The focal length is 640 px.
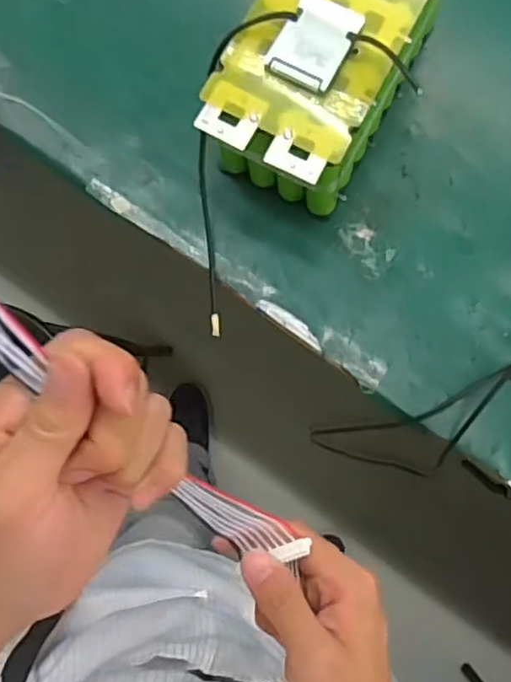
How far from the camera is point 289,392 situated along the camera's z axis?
134.2 centimetres

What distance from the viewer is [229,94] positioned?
1.835 ft

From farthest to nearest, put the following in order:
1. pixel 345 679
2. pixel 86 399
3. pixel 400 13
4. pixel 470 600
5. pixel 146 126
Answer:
1. pixel 470 600
2. pixel 146 126
3. pixel 400 13
4. pixel 345 679
5. pixel 86 399

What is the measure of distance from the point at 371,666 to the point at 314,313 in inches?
15.79

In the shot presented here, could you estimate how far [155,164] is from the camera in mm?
707

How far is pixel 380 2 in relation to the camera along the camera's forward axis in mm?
570

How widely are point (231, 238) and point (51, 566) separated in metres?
0.473

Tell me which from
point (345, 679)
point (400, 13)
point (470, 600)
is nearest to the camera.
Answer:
point (345, 679)

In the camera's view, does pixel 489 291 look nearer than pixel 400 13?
No

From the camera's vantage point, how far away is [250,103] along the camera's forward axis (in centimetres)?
55.6

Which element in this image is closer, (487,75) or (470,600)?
(487,75)

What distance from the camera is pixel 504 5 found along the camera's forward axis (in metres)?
0.704

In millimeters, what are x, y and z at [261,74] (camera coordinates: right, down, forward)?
(7, -231, 557)

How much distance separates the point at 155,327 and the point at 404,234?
2.572 ft

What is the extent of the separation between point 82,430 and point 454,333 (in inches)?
19.41

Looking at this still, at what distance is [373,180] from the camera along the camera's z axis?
689 mm

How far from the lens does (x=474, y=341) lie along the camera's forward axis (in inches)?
25.45

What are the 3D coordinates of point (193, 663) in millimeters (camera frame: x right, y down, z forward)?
(-41, 219, 443)

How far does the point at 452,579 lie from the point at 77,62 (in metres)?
1.117

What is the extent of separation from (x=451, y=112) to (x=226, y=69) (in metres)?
0.276

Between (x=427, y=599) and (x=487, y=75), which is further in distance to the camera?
(x=427, y=599)

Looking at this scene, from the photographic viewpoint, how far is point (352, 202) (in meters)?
0.686

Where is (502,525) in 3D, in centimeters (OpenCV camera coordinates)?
(48.4, 35.8, 122.3)
